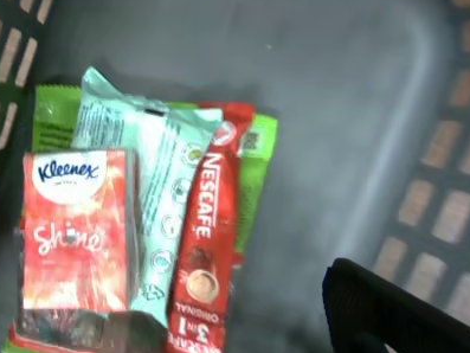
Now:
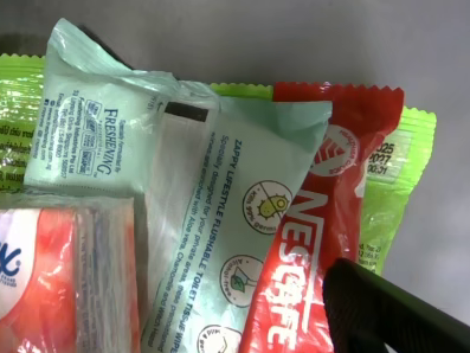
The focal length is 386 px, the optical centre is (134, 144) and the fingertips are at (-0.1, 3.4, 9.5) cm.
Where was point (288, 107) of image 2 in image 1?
[201, 111]
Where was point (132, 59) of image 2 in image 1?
[124, 89]
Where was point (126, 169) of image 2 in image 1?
[124, 142]
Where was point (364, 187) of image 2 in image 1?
[241, 153]
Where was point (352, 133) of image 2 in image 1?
[232, 125]
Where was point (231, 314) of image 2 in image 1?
[177, 208]
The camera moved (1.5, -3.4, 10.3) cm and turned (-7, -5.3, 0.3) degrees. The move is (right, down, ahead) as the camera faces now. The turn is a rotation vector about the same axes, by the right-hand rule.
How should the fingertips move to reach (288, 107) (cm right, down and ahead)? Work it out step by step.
In image 1: (201, 111)
Lens distortion: small
Without the rotation = (201, 111) rotated by (7, 5.3, -0.3) degrees = (240, 61)
Disparity in x = 240 - 288 = -48 px
Pixels from centre = 240 - 134 = 106 px
Depth = (focal length × move right - pixels from centre × move ahead) / disparity = (386 × 1.5 - 106 × 10.3) / (-48) = (579 - 1091.8) / (-48) = -512.8 / (-48) = 10.7 cm
Right of the camera = (x - centre x) × depth / focal length = (288 - 134) × 10.7 / 386 = 4.3 cm
Down from the camera = (y - centre y) × depth / focal length = (107 - 144) × 10.7 / 386 = -1.0 cm
Offset = (right, down, depth) - fingertips = (4.3, -1.0, 10.7) - (-0.1, 3.4, 9.5) = (4.4, -4.4, 1.2) cm
Between the fingers? no
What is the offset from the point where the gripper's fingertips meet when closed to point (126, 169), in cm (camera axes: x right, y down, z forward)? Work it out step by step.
In image 1: (124, 142)
Lens distortion: small
Without the rotation = (124, 142) rotated by (7, 5.3, -0.3) degrees = (160, 94)
Disparity in y = 94 - 169 = -75 px
Pixels from centre = 94 - 144 = -50 px
Depth = (focal length × move down - pixels from centre × move ahead) / disparity = (386 × (-3.4) - (-50) × 10.3) / (-75) = (-1312.4 - (-515)) / (-75) = -797.4 / (-75) = 10.6 cm
Right of the camera = (x - centre x) × depth / focal length = (126 - 134) × 10.6 / 386 = -0.2 cm
Down from the camera = (y - centre y) × depth / focal length = (169 - 144) × 10.6 / 386 = 0.7 cm
Offset = (right, down, depth) - fingertips = (-0.2, 0.7, 10.6) - (-0.1, 3.4, 9.5) = (-0.1, -2.7, 1.1) cm
Between the fingers? no
